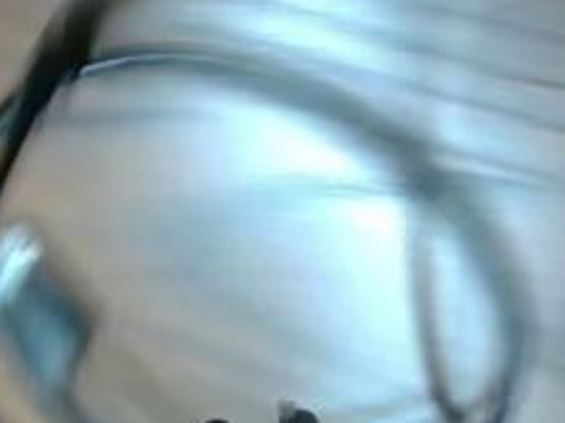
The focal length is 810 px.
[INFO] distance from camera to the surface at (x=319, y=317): 208 mm
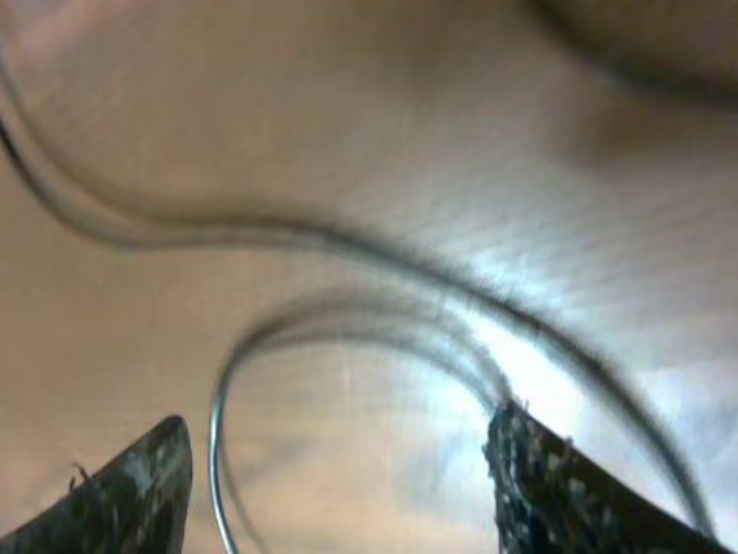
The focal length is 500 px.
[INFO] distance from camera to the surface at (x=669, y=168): 130 mm
